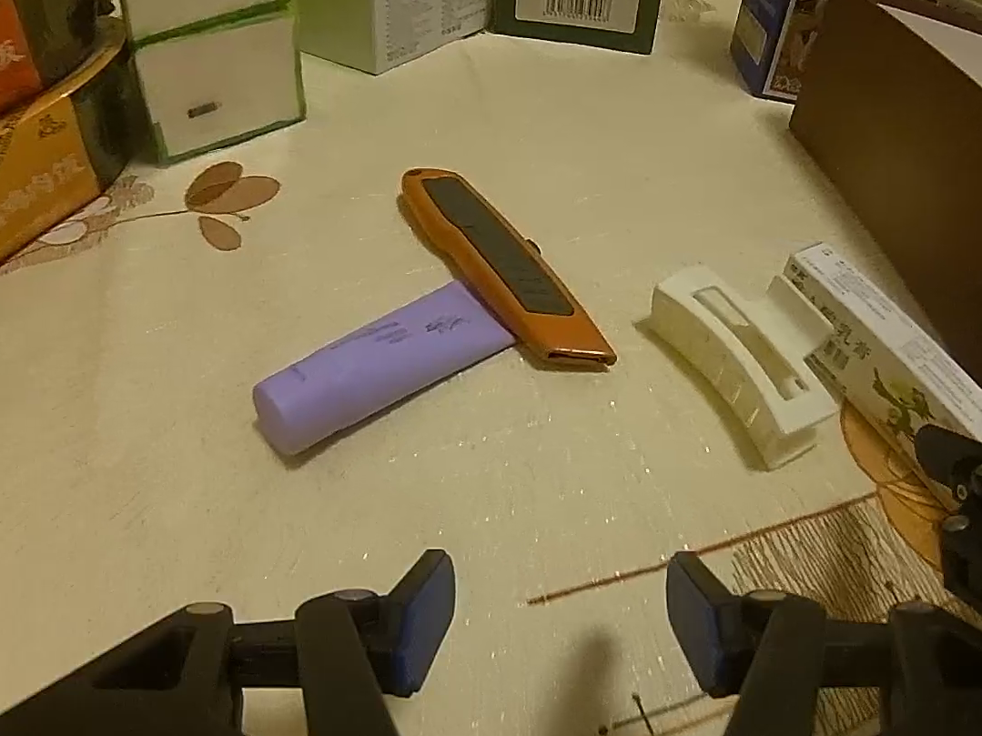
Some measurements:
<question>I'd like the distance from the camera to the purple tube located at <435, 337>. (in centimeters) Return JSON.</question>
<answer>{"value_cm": 26.1}</answer>
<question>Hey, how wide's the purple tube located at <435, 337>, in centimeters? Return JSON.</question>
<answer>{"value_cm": 3.1}</answer>
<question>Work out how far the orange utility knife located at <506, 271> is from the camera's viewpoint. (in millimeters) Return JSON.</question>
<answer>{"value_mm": 282}</answer>
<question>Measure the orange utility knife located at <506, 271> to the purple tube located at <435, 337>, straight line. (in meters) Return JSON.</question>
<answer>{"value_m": 0.045}</answer>
